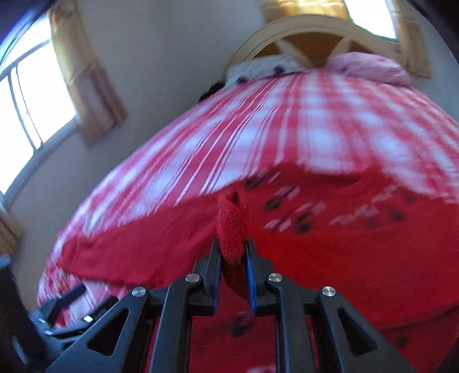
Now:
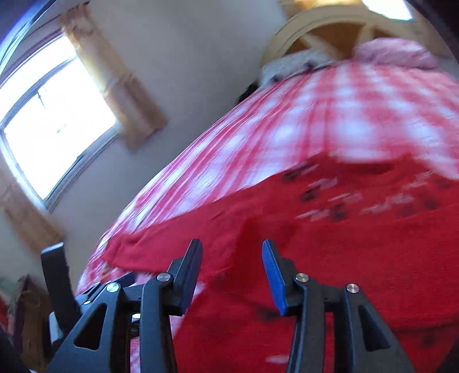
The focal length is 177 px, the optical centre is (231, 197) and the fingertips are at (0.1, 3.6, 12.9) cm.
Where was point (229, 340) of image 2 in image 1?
[200, 354]
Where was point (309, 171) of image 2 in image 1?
[271, 178]
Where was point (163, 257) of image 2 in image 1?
[119, 265]
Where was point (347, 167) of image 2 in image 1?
[311, 177]
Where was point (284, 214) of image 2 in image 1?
[246, 222]
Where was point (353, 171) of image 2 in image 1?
[318, 181]
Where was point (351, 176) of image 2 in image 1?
[315, 186]
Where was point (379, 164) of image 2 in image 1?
[344, 175]
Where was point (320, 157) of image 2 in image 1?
[283, 165]
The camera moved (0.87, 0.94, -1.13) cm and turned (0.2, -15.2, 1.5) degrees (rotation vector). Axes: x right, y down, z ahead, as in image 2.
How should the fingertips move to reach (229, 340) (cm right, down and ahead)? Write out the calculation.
Match in image 1: (200, 354)
Lens distortion: too large to triangulate
Depth ≈ 12.6 cm
Right of the camera ≈ -0.2 cm
Down from the camera ≈ 13.4 cm
Offset = (right, down, depth) − fingertips = (-0.2, 13.4, 12.6) − (0.1, 3.6, 12.9) = (-0.3, 9.8, -0.3) cm
Would the fingertips close on that exact spot? no
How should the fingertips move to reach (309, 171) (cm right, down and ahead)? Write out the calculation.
Match in image 1: (271, 178)
Lens distortion: too large to triangulate
Depth ≈ 23.2 cm
Right of the camera ≈ 11.0 cm
Down from the camera ≈ -3.7 cm
Offset = (right, down, depth) − fingertips = (11.0, -3.7, 23.2) − (0.1, 3.6, 12.9) = (10.9, -7.3, 10.3) cm
Would the fingertips close on that exact spot? no
